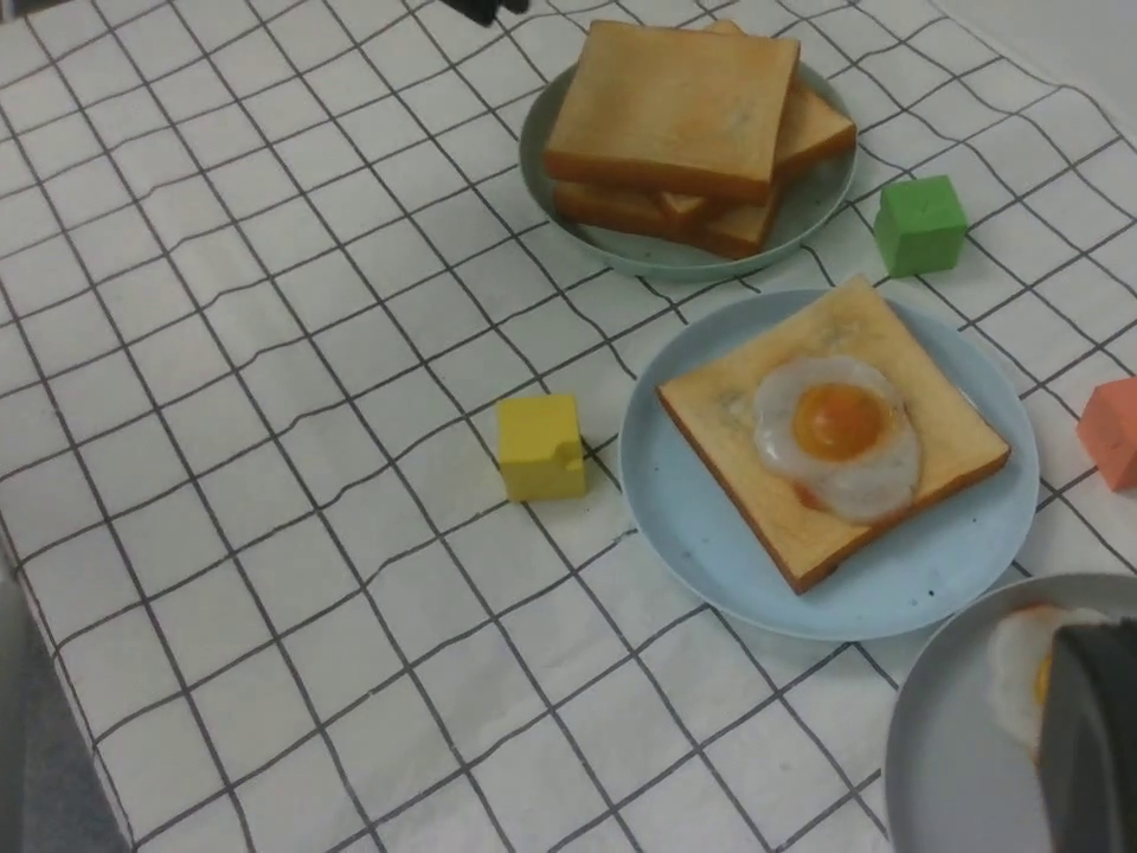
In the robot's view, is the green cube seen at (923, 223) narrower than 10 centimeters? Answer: yes
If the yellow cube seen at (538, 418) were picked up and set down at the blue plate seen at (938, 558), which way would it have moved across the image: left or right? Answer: right
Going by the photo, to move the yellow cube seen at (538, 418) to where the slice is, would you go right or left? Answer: right
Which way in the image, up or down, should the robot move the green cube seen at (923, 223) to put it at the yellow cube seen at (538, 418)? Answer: down
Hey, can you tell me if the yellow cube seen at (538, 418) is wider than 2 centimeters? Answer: yes
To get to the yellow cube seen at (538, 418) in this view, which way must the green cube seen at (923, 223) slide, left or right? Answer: left
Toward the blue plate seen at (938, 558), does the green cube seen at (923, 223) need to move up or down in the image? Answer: down
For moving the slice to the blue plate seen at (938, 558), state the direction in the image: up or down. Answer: down
